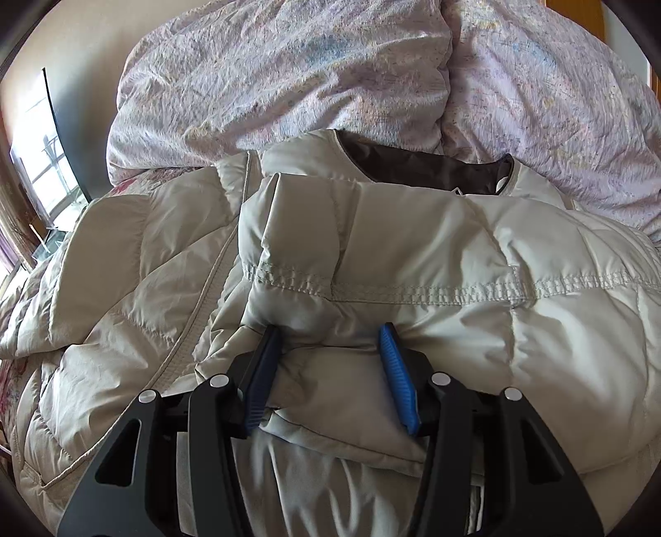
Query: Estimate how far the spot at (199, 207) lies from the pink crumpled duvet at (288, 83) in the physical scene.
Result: 17.3 cm
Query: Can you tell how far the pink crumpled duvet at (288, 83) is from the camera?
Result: 22.9 cm
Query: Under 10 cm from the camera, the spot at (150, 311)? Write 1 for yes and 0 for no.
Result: 0
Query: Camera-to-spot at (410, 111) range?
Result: 21.6 cm
